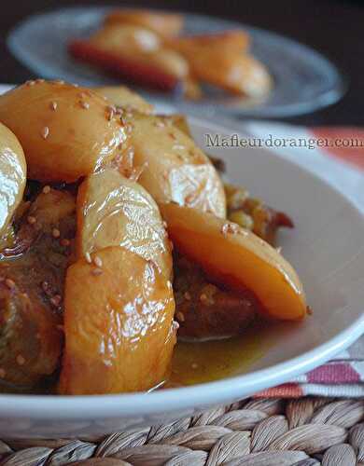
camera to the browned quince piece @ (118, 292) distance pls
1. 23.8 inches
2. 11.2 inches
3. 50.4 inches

2.

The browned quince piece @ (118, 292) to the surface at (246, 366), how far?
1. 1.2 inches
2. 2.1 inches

2.

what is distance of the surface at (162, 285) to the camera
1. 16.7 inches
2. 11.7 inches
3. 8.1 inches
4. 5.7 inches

2.

